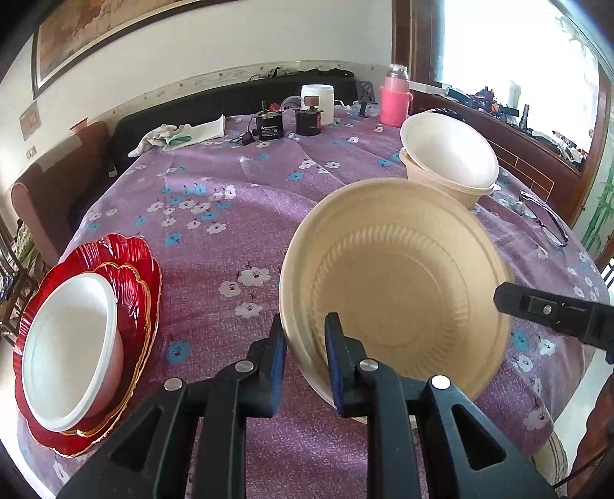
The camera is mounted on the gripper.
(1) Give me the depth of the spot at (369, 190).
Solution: 14.4 centimetres.
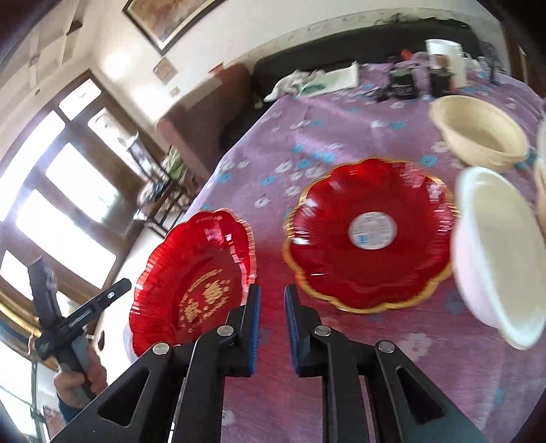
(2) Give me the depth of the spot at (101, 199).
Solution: 225.4 centimetres.
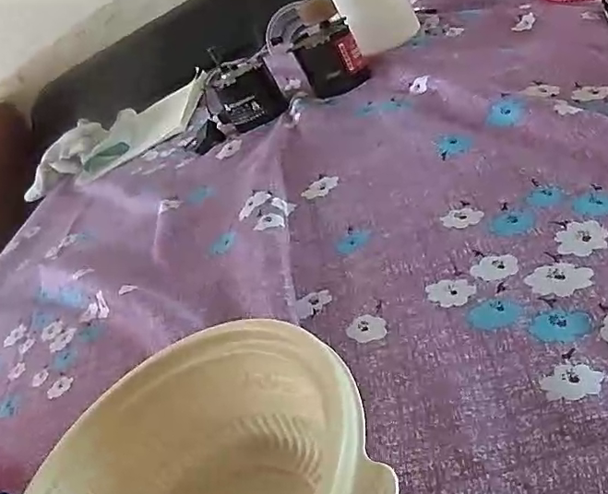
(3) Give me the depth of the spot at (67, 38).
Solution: 181.5 centimetres.
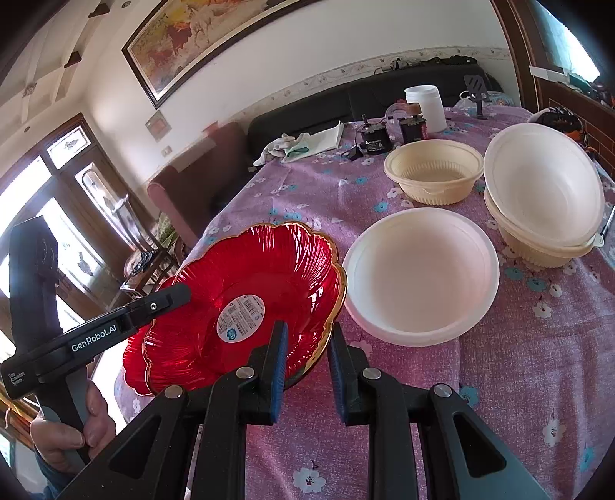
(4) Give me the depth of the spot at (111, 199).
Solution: 234.6 centimetres.
